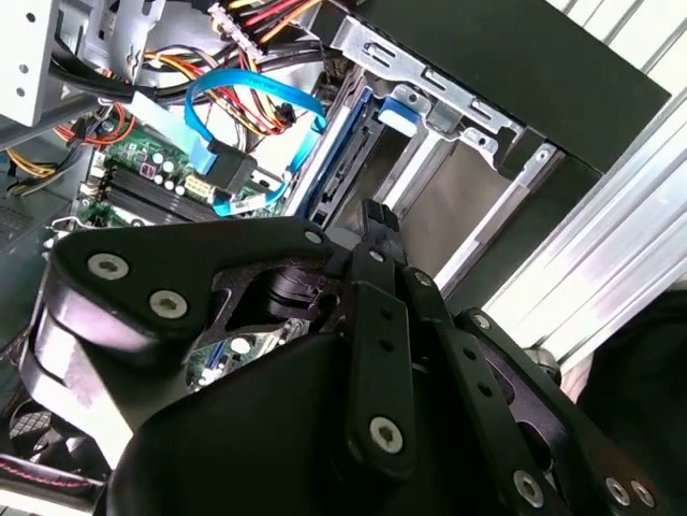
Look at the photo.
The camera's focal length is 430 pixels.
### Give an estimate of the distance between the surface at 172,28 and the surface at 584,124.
276 millimetres

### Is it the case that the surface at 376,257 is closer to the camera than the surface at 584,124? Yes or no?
Yes

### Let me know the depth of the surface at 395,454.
63 millimetres

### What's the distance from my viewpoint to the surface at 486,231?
193 millimetres

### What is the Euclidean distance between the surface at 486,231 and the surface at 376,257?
86 millimetres

